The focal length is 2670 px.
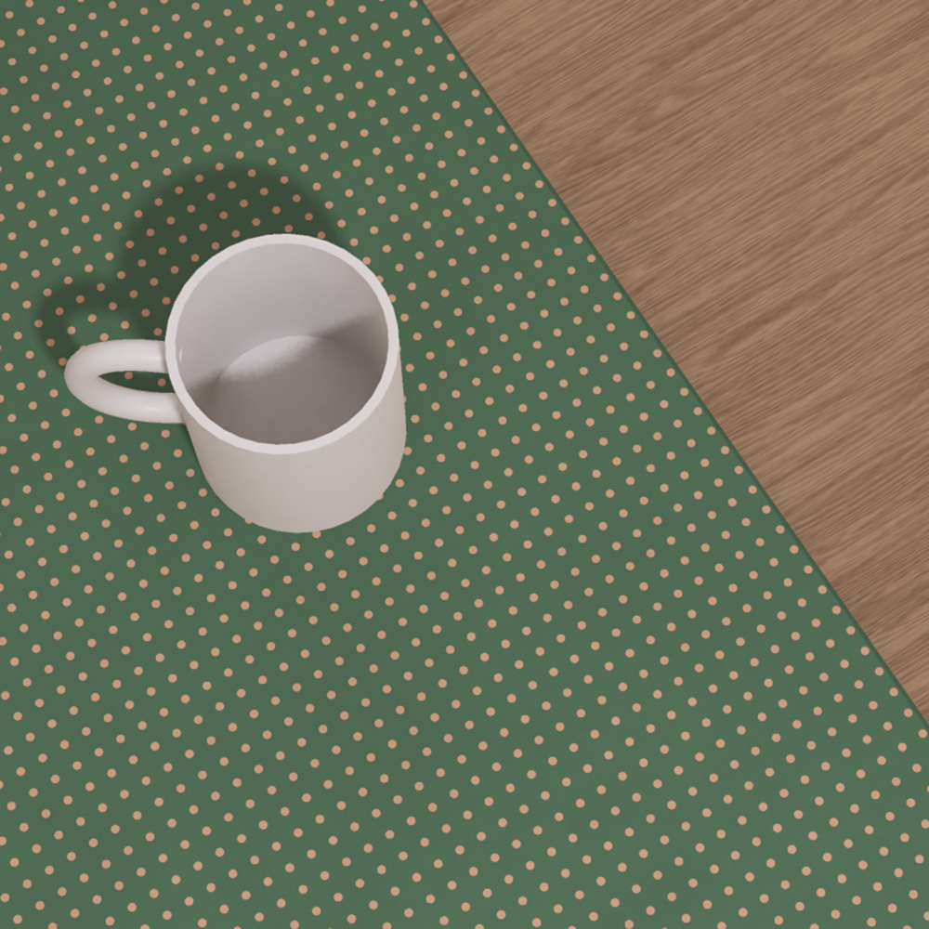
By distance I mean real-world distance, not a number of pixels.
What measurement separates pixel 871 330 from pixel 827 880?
3.041ft

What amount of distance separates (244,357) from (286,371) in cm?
1.5

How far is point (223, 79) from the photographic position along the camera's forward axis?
0.94 metres

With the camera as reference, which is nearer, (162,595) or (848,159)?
(162,595)

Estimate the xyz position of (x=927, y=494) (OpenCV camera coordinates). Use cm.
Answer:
(29.8, 1.9, 171.3)

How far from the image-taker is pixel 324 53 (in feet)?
3.10

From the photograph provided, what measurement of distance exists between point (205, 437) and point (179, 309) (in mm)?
40

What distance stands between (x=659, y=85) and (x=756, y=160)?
0.275 feet

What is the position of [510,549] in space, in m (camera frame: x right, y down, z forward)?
(0.015, 0.028, 0.891)

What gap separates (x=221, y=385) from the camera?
90.4 centimetres

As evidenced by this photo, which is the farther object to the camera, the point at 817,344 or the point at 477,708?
the point at 817,344

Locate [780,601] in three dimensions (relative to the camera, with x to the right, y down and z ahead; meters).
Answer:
(0.105, 0.045, 0.885)

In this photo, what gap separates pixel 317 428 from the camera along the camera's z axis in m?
0.90

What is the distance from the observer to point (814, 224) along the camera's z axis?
5.799 feet

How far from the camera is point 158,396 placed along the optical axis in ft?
2.89

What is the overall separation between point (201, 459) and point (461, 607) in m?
0.10

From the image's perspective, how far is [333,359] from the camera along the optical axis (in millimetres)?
906

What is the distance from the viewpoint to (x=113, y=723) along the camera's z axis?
87.4 centimetres

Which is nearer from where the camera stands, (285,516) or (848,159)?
(285,516)

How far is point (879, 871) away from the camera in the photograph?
33.82 inches

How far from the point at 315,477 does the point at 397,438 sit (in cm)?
4.5
